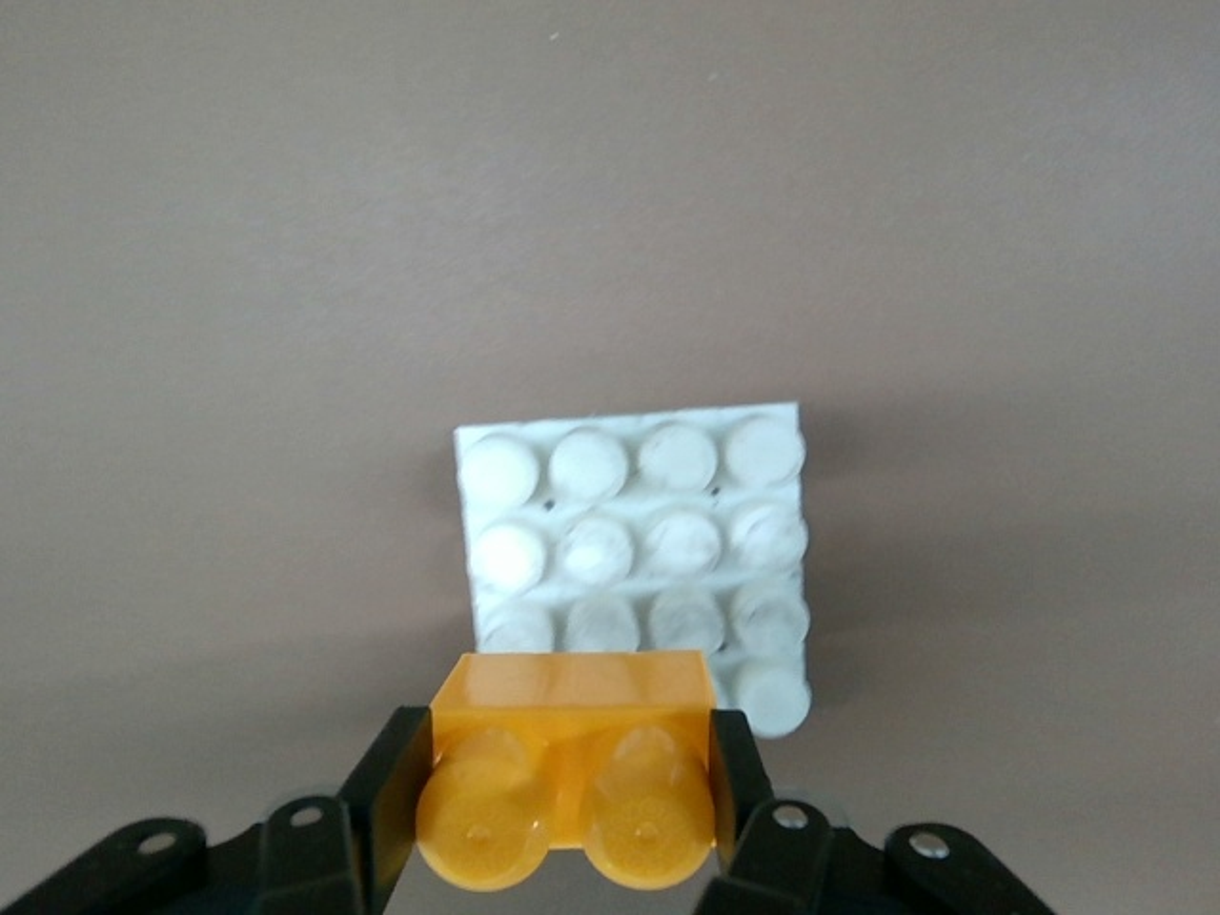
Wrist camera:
The yellow block measures 2.1 inches across.
The estimated depth of the yellow block from the camera is 5.9 inches.
